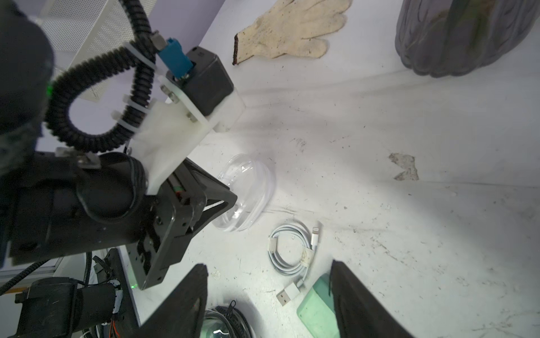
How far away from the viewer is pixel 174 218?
0.119 m

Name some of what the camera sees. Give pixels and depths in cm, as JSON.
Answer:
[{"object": "dark ribbed vase", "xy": [455, 35], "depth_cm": 17.0}, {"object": "cream knitted glove", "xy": [294, 29], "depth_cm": 32.7}]

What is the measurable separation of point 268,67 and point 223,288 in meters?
0.342

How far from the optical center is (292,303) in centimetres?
22.1

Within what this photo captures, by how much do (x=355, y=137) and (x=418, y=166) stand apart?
0.069m

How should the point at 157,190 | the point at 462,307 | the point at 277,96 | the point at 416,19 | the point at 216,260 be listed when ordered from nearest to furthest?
the point at 157,190 → the point at 462,307 → the point at 416,19 → the point at 216,260 → the point at 277,96

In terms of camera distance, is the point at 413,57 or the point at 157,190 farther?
the point at 413,57

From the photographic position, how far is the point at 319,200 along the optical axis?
0.236 meters

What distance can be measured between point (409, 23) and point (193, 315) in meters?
0.279

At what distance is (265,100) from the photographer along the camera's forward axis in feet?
1.064

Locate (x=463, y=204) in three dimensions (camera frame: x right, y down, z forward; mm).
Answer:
(179, 33, 172)

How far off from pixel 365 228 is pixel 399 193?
4.9 centimetres

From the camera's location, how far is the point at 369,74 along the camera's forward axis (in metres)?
0.247

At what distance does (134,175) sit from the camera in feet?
0.416

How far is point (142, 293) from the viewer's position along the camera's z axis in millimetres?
352

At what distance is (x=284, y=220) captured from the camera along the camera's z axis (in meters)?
0.252

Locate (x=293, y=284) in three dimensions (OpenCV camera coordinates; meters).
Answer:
(0.030, 0.126, 0.215)

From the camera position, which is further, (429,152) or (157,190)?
(429,152)
